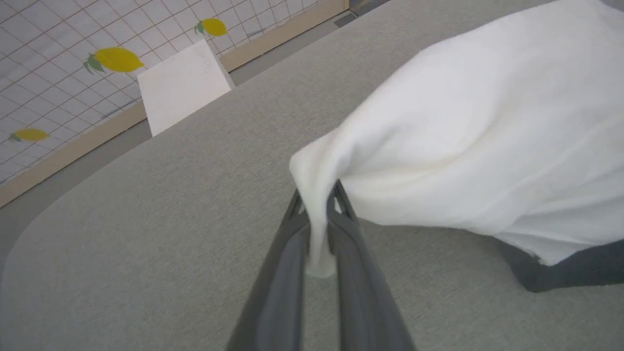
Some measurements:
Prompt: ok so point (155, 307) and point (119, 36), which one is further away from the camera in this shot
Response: point (119, 36)

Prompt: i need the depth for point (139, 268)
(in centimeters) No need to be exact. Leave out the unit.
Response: 22

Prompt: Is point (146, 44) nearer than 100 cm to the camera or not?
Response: yep

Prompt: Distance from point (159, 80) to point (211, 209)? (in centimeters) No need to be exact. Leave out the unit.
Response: 60

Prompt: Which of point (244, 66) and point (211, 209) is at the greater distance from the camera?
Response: point (244, 66)

